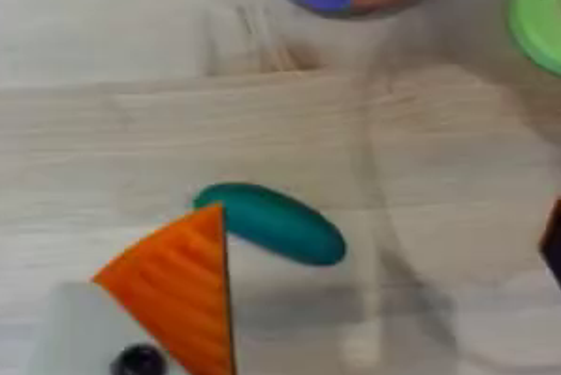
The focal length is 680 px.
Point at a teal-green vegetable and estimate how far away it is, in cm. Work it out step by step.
Location: (270, 223)
Edge pixels: (203, 189), (345, 253)
Apparent size = √((345 - 203)² + (253 - 189)²) = 156 px
Real size ≈ 9.0 cm
Distance = focal length × real size / apparent size = 680 × 9.0 / 156 = 39.2 cm
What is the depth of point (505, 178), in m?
0.428
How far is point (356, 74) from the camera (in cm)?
43.6
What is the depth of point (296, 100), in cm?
43.0
